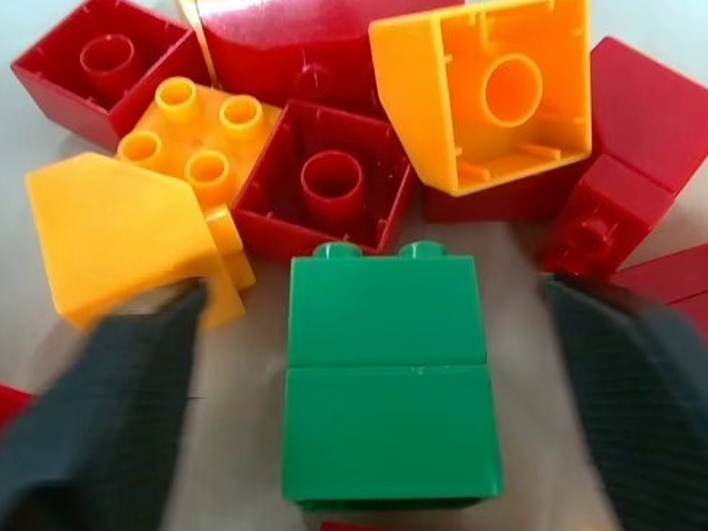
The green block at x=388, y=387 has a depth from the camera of 0.091 m.
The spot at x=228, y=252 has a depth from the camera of 0.110 m.
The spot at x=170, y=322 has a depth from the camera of 0.079 m.
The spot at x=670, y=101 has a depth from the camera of 0.110 m.
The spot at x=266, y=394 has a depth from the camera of 0.114 m.
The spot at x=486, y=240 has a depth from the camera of 0.128 m.
